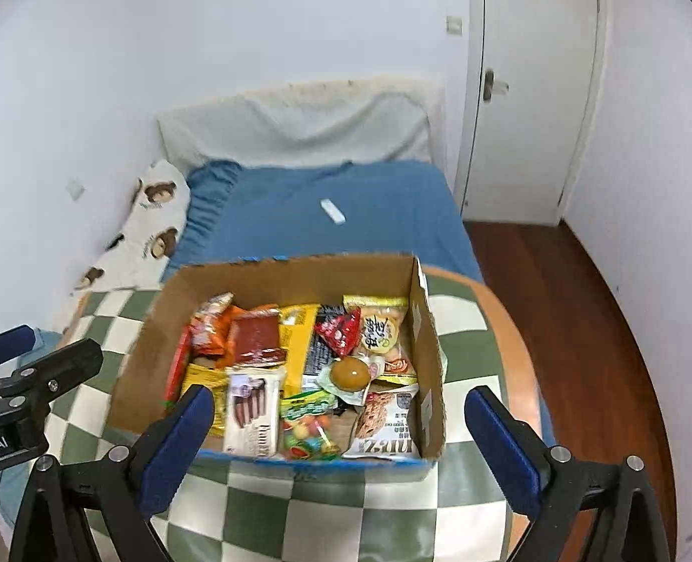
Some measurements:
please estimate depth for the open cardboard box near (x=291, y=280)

Maybe 39.4 centimetres.

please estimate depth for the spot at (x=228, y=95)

Maybe 127.6 centimetres.

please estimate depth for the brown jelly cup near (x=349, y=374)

Maybe 31.0 centimetres.

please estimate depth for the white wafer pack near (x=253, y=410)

Maybe 29.6 centimetres.

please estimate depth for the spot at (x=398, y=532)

Maybe 22.7 centimetres.

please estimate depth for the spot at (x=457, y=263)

Maybe 96.6 centimetres.

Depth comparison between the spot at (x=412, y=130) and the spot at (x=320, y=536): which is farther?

I'd go with the spot at (x=412, y=130).

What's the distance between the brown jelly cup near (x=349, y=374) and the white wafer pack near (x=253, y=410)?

About 11.0 centimetres, straight-line.

